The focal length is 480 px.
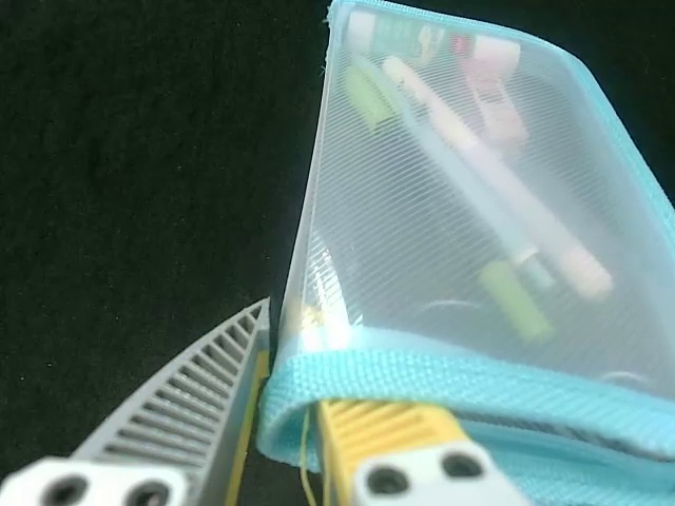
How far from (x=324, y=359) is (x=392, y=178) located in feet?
0.403

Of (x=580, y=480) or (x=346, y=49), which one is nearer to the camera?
(x=580, y=480)

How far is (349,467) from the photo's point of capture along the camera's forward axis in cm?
8.1

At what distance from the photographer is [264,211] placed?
0.828ft

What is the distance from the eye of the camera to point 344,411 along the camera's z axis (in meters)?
0.095

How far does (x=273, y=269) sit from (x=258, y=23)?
0.142 m

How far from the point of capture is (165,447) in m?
0.083

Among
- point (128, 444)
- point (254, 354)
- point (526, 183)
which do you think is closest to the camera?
point (128, 444)

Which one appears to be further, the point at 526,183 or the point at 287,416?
the point at 526,183

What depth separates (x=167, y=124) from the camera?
258 millimetres

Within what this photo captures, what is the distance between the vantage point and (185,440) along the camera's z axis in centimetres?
8.5

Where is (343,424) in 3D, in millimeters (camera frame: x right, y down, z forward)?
(3, 34, 92)

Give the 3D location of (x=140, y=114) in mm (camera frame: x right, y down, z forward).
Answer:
(-100, -71, 260)

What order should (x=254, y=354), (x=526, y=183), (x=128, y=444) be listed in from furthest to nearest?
(x=526, y=183) → (x=254, y=354) → (x=128, y=444)

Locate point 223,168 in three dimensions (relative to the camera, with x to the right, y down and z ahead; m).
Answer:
(-0.054, -0.041, 0.253)

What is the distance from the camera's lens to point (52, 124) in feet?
0.857

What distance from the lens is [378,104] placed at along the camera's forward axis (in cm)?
22.8

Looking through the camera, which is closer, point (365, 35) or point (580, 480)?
point (580, 480)

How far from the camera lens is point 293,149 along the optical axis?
0.854 ft

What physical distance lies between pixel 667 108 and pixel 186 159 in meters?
0.274

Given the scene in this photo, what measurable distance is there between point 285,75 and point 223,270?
4.52 inches

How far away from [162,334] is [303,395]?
16.3 cm

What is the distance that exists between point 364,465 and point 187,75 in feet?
0.804
